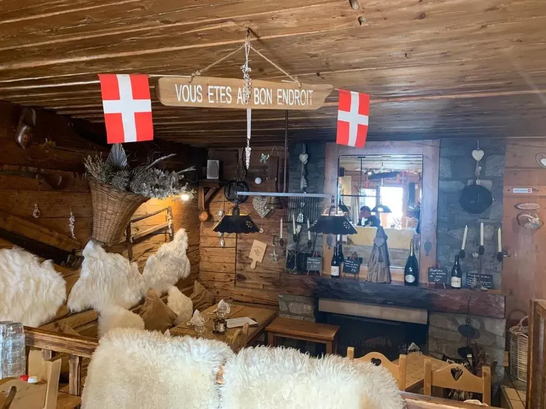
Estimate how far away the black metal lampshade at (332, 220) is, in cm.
297.5
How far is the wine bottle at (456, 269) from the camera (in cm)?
372.7
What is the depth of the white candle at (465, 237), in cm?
374.4
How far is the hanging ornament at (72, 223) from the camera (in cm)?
317.2
